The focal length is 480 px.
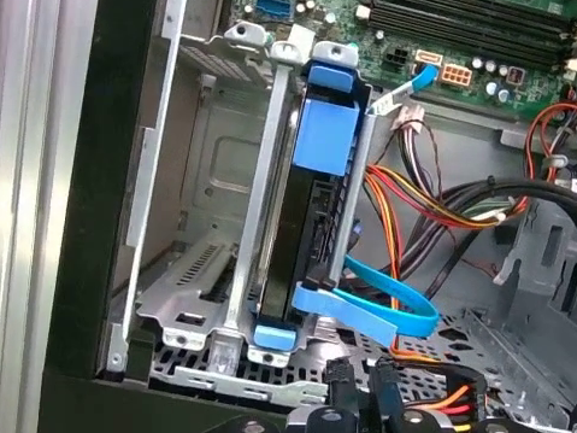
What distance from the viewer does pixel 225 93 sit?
0.343 metres

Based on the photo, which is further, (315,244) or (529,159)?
(529,159)

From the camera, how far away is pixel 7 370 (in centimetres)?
38.5

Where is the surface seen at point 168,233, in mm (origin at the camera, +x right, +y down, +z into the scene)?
(-78, 11, 316)

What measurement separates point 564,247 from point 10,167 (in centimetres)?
38.8

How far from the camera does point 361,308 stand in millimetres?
193

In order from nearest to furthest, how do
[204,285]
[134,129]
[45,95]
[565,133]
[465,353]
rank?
[134,129], [204,285], [465,353], [565,133], [45,95]

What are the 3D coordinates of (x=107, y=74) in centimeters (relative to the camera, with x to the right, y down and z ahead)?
(-6.3, -5.0, 16.9)

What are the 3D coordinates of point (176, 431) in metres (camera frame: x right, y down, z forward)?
(-0.044, 0.085, 0.193)

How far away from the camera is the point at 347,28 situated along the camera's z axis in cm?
31.6

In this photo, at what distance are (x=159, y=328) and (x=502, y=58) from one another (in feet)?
0.899

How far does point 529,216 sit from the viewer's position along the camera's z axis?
29.0cm

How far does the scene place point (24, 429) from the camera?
392mm

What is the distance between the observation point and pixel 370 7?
30.1cm

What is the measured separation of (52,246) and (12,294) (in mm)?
50

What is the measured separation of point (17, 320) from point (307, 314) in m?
0.278

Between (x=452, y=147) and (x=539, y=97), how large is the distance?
6.9 centimetres

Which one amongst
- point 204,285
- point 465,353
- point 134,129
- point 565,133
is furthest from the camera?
point 565,133

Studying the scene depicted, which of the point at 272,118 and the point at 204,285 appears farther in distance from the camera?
the point at 204,285

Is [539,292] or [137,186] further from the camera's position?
[539,292]

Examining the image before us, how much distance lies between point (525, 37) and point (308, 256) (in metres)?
0.234

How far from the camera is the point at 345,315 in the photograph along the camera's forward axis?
0.634 feet

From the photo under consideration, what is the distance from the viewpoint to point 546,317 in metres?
0.300
